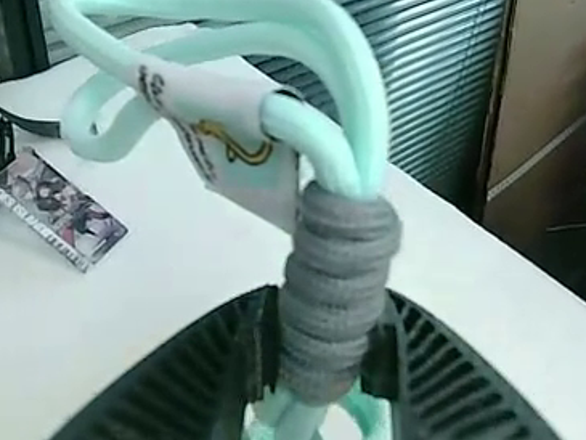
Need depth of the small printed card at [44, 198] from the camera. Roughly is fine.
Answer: 531 millimetres
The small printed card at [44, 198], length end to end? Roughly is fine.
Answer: 99 millimetres
